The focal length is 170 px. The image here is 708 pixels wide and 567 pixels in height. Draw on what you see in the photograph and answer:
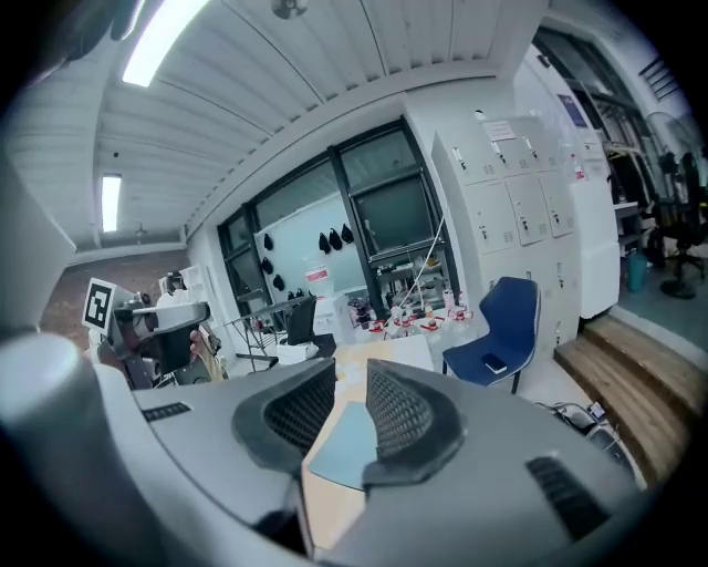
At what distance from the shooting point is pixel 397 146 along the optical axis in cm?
170.8

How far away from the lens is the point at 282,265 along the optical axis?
8.032 feet

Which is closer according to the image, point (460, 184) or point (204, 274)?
point (460, 184)

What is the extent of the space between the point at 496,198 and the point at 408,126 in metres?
1.40

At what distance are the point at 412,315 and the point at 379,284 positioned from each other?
1.953 ft

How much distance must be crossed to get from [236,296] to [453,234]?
144.88 inches

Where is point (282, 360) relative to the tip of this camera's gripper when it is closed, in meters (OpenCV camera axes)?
(-0.280, 0.294, 0.526)

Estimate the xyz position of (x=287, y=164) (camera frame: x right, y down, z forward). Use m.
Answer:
(-0.857, -1.525, 1.918)

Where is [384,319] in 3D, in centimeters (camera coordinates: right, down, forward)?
(37.3, 46.4, 181.0)

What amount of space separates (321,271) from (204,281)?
264.9 centimetres

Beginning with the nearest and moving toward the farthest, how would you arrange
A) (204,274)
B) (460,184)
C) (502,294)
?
(502,294) → (460,184) → (204,274)

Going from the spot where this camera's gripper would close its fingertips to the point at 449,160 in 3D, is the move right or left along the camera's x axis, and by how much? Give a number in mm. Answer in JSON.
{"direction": "right", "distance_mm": 652}

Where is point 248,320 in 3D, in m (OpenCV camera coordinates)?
(-1.911, 0.798, 2.784)

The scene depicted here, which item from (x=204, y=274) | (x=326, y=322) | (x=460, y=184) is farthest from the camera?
(x=204, y=274)

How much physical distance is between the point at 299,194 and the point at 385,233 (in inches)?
53.75

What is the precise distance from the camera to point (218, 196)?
2.17 m

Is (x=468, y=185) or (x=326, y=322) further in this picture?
(x=326, y=322)

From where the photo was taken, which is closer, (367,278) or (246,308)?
(367,278)

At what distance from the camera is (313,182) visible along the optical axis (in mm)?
2114

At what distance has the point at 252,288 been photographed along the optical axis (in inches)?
109.61

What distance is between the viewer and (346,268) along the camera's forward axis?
2.12m

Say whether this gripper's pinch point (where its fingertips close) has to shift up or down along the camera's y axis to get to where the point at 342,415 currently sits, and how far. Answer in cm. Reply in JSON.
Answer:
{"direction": "down", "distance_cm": 32.9}

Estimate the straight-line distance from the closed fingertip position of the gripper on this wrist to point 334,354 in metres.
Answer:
0.71

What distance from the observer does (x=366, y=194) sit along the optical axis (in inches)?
73.52

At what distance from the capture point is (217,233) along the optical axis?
2.82 m

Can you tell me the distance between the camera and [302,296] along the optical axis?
242.2 cm

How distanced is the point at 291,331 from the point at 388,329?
3.427ft
